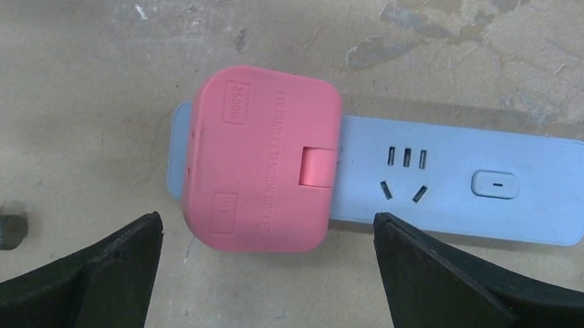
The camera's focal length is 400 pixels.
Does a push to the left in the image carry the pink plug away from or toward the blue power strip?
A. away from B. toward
A.
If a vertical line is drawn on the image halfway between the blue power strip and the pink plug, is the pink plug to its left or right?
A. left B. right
A.
